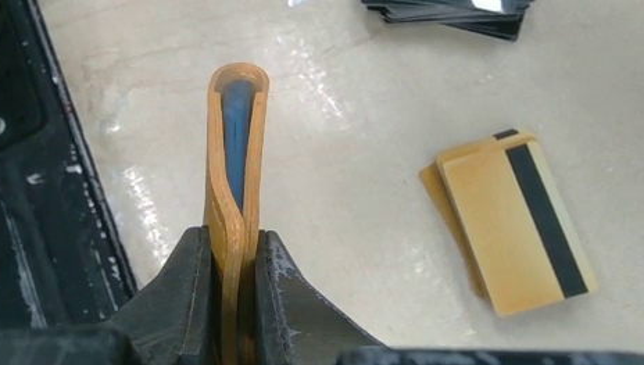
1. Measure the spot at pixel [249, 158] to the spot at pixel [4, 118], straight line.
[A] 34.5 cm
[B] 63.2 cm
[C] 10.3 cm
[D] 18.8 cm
A
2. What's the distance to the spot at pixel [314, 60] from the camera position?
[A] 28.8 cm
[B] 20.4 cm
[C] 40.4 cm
C
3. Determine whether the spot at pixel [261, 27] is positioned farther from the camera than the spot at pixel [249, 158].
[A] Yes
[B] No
A
